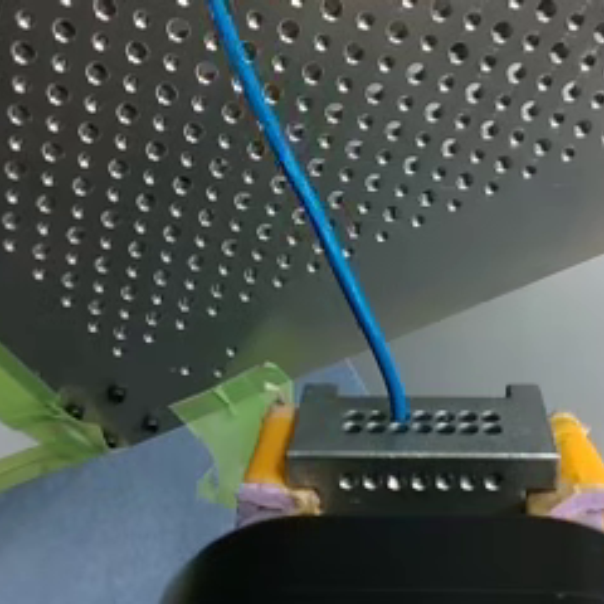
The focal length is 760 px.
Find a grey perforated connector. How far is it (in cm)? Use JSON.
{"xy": [419, 444], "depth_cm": 11.3}
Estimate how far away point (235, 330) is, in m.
0.418
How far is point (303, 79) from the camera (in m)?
0.329
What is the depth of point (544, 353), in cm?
82.3
